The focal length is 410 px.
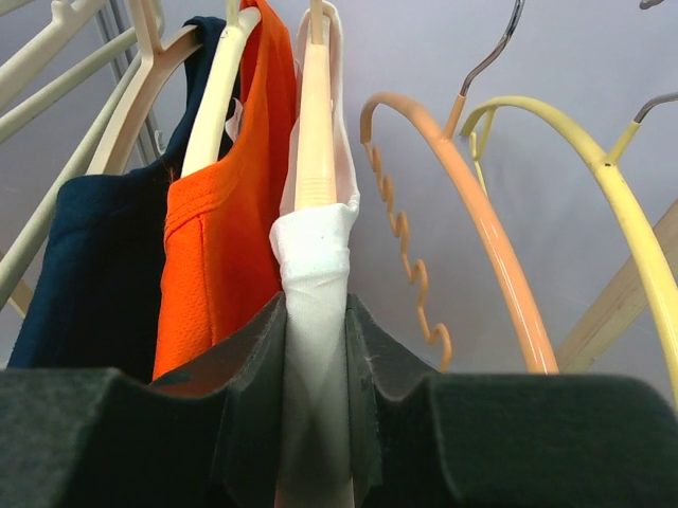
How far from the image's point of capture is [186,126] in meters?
0.235

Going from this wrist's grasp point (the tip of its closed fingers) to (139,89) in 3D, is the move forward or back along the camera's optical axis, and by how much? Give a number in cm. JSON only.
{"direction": "forward", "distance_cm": 5.4}

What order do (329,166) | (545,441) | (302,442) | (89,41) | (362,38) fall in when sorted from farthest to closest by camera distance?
(89,41), (362,38), (329,166), (302,442), (545,441)

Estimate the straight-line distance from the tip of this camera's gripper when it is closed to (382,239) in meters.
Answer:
0.431

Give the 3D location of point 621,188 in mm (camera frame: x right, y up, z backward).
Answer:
(127, 28, -182)

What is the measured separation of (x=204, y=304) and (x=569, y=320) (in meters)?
0.475

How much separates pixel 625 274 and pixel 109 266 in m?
0.265

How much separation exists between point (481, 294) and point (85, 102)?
0.627 metres

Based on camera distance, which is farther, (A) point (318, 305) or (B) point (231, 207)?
(B) point (231, 207)

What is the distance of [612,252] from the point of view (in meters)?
0.404

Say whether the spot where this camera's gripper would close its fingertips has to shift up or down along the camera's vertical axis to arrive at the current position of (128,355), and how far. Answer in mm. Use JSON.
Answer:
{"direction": "down", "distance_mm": 25}

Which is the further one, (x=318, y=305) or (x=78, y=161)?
(x=78, y=161)

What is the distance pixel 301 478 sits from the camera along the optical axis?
0.387 ft

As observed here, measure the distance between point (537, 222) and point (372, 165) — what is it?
0.645ft

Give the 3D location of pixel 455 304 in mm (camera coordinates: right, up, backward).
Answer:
(165, -73, -569)

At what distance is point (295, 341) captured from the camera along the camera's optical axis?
124mm

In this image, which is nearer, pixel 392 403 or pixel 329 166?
pixel 392 403

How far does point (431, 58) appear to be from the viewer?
39.0 cm

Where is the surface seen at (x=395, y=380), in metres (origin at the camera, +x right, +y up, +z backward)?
(0.011, -0.023, -0.073)

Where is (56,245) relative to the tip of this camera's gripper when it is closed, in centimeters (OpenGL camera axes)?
(-9.6, 2.2, -0.1)

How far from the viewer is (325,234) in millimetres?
132

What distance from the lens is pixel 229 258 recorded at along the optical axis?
0.509 feet

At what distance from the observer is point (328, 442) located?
0.387 feet

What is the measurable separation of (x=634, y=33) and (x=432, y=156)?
0.198 metres

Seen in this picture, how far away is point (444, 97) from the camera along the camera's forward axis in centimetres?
40.5

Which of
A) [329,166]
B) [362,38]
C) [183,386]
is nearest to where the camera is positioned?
[183,386]

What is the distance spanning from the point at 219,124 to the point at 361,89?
0.325m
